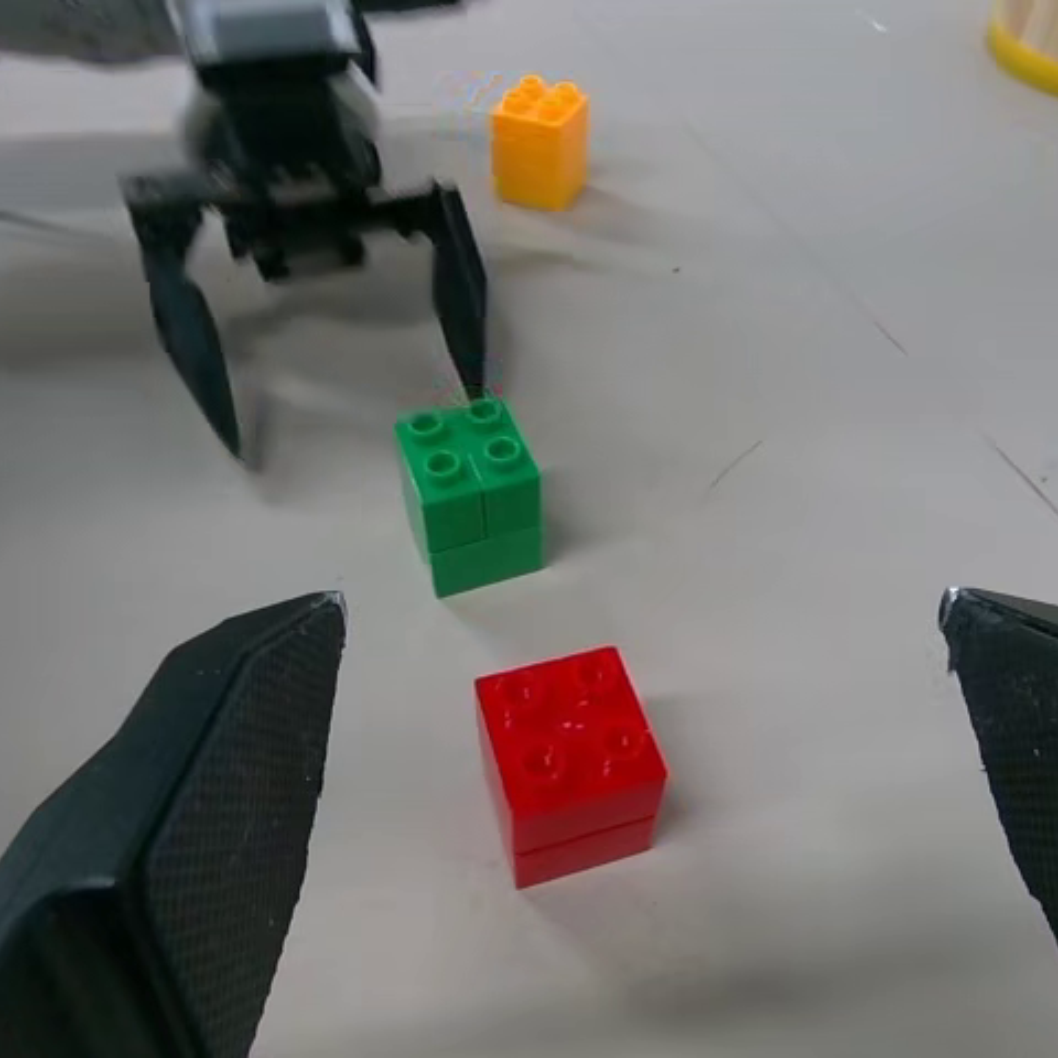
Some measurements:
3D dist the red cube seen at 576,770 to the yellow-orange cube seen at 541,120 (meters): 0.270
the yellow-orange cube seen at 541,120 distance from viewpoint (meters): 0.339
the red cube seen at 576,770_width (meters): 0.032
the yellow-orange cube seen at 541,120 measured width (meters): 0.040
